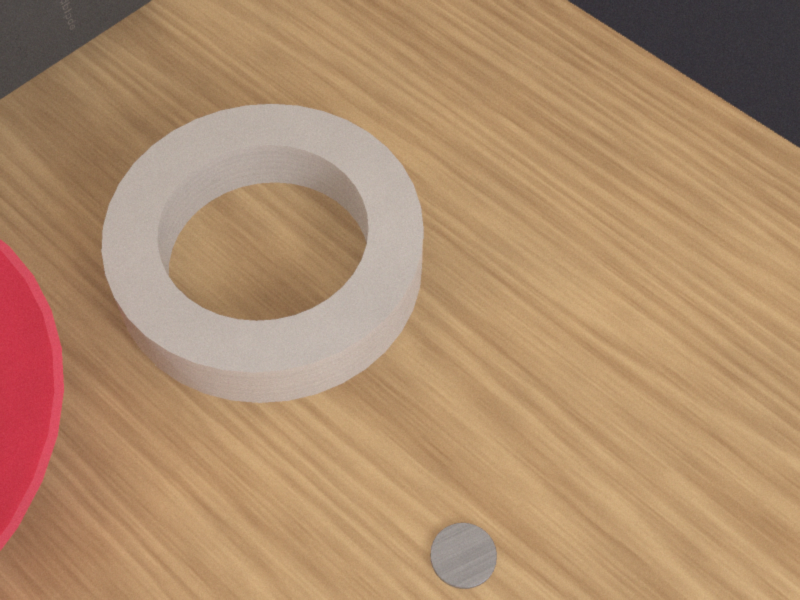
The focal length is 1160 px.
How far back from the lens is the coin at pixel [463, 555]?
37.9 centimeters
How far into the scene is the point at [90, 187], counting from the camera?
45.5 centimeters
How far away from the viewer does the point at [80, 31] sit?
48.4 centimeters
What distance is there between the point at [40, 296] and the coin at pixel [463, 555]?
16.3 centimeters
